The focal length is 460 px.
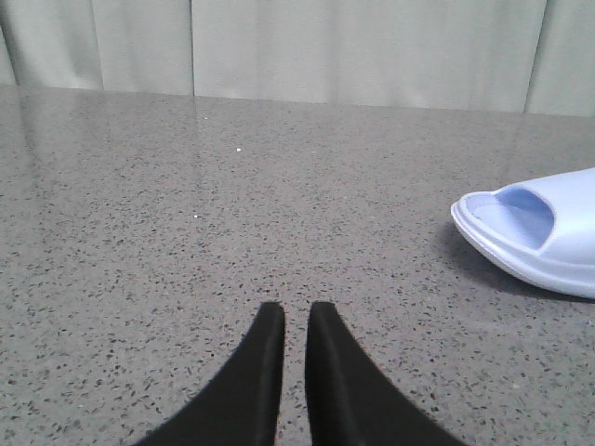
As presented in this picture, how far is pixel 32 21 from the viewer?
0.590 metres

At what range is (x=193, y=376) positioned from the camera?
19.8 cm

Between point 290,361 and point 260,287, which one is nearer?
point 290,361

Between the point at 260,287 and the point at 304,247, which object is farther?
the point at 304,247

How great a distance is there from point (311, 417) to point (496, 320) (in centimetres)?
17.3

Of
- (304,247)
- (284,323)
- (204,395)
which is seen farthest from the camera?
(304,247)

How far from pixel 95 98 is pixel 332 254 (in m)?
0.434

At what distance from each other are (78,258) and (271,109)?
35.3cm

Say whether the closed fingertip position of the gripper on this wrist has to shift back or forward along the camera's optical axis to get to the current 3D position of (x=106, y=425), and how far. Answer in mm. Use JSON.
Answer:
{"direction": "forward", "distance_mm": 60}

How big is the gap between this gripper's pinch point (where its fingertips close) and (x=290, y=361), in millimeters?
99

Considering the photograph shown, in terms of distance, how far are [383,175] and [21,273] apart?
28.0 cm

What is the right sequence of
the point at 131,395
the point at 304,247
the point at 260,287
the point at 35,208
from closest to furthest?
the point at 131,395 < the point at 260,287 < the point at 304,247 < the point at 35,208

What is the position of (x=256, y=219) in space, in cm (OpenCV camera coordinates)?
(-3.0, 1.1, 32.2)

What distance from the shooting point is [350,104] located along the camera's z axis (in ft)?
2.037

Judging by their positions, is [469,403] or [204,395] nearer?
[204,395]

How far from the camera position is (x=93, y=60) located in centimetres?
60.4

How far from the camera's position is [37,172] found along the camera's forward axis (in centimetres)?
37.7

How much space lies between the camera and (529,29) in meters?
0.570

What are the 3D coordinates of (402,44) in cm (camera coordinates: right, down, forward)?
(13.2, -20.4, 58.6)

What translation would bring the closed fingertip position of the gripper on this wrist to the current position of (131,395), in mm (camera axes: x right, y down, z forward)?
(-68, 45, 72)

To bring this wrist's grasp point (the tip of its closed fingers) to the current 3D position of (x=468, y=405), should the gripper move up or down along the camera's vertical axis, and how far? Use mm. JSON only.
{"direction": "down", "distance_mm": 50}

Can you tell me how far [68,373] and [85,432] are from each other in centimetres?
3.3

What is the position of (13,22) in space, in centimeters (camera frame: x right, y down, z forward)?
(-36.5, -23.4, 59.3)

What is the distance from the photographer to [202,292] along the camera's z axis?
249 millimetres

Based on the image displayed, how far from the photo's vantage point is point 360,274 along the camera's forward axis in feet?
0.885

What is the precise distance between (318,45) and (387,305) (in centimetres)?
42.8

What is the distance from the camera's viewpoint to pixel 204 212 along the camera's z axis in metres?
0.329
